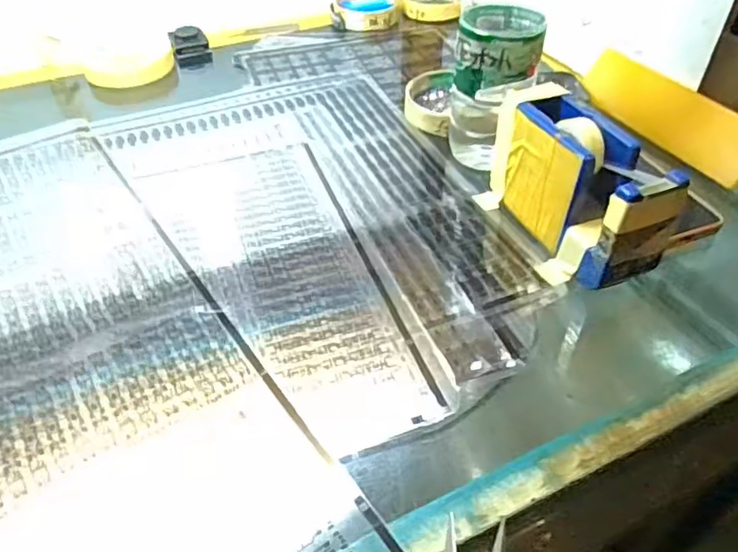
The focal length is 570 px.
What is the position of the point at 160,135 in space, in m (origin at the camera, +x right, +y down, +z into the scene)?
(-0.193, -0.130, 0.527)

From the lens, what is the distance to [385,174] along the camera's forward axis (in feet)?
1.543

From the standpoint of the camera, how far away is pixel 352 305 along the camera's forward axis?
1.199 feet

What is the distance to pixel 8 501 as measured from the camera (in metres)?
0.276

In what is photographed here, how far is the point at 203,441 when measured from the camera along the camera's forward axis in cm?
29.5

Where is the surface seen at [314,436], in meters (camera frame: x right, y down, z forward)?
(-0.028, 0.082, 0.295)

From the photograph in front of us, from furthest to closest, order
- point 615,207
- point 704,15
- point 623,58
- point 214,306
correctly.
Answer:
1. point 623,58
2. point 704,15
3. point 214,306
4. point 615,207

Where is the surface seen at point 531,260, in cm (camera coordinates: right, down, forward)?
(11.1, -1.0, 39.1)

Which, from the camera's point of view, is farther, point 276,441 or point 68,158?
point 68,158

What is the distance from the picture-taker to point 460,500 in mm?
278

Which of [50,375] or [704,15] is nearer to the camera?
[50,375]

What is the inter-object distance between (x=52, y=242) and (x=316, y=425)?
0.255 m

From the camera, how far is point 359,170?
0.474m

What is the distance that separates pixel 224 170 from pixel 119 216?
0.310 ft

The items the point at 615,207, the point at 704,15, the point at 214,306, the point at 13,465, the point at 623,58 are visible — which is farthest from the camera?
the point at 623,58

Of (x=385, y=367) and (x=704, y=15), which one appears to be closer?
(x=385, y=367)

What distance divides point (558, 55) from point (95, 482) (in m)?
0.589

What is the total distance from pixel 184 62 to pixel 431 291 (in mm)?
466

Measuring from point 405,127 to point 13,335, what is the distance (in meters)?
0.352

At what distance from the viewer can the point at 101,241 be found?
0.412 meters

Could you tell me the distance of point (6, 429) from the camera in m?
0.302

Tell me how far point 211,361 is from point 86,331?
0.280ft

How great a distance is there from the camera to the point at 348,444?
29.0cm
